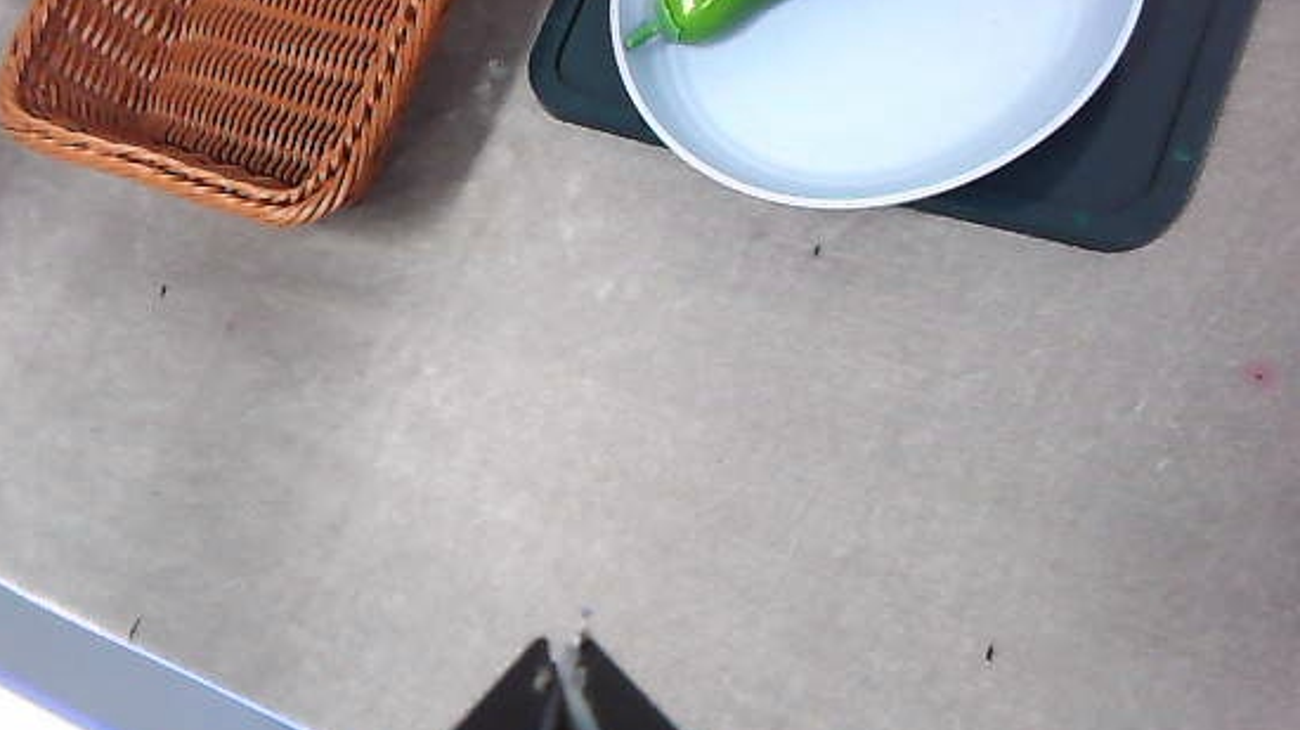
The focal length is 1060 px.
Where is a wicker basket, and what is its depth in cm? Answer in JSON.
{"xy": [221, 50], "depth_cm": 51.3}
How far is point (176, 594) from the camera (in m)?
0.470
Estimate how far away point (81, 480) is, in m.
0.498
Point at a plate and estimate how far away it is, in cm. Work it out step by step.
Position in the image: (939, 55)
Endpoints: (615, 51), (1121, 51)
Apparent span = 1121 - 615 = 506 px
Actual span ≈ 18.5 cm
Distance = focal length * actual span / apparent span = 1060 * 18.5 / 506 = 38.8 cm
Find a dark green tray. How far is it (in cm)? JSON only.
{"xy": [1107, 180], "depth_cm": 39.4}
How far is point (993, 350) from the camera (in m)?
0.396
